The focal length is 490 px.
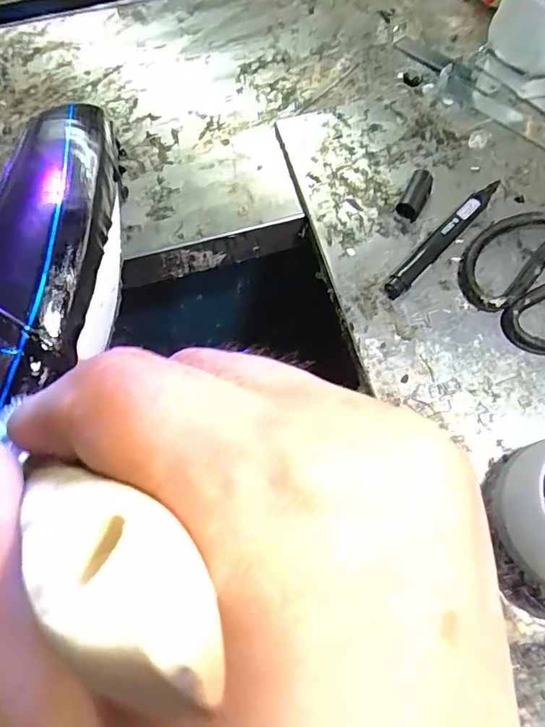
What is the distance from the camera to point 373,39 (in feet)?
1.527

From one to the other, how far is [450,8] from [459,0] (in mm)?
14

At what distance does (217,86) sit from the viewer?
17.57 inches

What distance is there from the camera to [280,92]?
0.441 meters

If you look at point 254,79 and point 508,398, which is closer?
point 508,398

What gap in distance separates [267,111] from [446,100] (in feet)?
0.510

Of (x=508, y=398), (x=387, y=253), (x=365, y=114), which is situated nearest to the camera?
(x=508, y=398)

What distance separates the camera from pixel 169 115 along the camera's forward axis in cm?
43.5

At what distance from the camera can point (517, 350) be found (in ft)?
1.124

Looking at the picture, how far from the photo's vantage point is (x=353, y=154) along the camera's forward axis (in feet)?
1.327

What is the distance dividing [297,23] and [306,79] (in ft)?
0.259

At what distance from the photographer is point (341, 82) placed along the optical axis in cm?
44.4

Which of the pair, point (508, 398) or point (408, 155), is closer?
point (508, 398)

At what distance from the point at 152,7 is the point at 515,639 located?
608 millimetres

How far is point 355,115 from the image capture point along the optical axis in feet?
1.375

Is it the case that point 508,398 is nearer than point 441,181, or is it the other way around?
point 508,398

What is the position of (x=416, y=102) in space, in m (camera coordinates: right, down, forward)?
(0.124, -0.225, 0.423)

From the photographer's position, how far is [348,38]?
46.5 centimetres

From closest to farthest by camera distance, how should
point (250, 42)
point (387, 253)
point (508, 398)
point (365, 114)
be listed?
point (508, 398), point (387, 253), point (365, 114), point (250, 42)

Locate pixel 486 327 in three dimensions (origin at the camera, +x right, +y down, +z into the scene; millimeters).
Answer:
(152, -26, 349)

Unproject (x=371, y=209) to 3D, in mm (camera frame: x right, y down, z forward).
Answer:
(78, -120, 385)

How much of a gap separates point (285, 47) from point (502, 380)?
1.192 ft

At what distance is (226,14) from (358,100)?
17.5 cm
